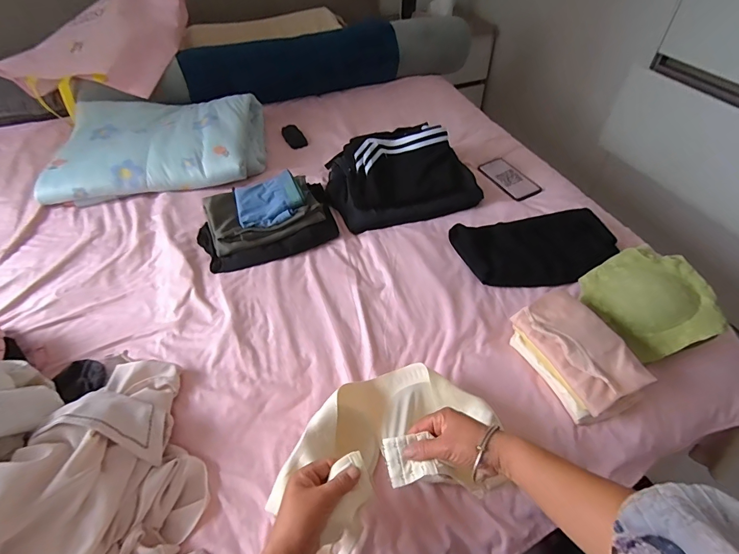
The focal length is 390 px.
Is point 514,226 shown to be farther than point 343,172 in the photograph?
No

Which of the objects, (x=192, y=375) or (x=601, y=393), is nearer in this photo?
(x=601, y=393)

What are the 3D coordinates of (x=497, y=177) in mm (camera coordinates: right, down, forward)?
(325, -253, 1001)

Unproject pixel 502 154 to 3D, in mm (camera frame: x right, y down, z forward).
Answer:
(369, -339, 1087)

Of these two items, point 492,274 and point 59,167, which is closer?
point 492,274

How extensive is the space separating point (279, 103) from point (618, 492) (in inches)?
51.66

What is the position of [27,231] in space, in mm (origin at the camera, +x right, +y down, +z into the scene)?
(-797, -105, 916)

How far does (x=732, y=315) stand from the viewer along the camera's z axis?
4.445ft

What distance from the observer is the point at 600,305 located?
27.06 inches

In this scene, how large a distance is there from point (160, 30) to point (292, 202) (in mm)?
821

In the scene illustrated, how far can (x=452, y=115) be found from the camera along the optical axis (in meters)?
1.213

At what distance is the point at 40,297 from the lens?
762 mm

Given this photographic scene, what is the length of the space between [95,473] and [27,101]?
134.0 centimetres

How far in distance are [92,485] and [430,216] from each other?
757 mm

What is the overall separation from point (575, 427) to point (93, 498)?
25.62 inches

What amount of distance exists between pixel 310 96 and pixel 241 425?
1.120 meters

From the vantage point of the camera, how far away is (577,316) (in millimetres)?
627

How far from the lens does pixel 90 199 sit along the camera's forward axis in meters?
0.966

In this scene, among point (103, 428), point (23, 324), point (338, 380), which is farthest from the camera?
point (23, 324)

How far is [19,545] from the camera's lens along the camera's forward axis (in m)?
0.437

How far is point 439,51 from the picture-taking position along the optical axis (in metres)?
1.397

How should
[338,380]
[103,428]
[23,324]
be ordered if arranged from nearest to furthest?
[103,428]
[338,380]
[23,324]

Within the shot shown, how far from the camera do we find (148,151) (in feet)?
3.182
